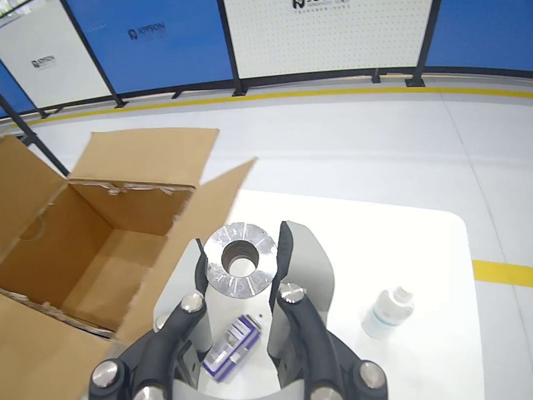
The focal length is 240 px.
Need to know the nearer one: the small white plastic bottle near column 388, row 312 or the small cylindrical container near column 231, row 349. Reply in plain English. Between the small white plastic bottle near column 388, row 312 and the small cylindrical container near column 231, row 349, the one more in the foreground is the small white plastic bottle.
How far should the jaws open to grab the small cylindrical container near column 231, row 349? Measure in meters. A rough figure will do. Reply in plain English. The small cylindrical container near column 231, row 349 is roughly 0.04 m across.
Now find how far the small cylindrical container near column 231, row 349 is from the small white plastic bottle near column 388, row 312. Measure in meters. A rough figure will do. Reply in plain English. The small white plastic bottle near column 388, row 312 and the small cylindrical container near column 231, row 349 are 0.21 m apart.
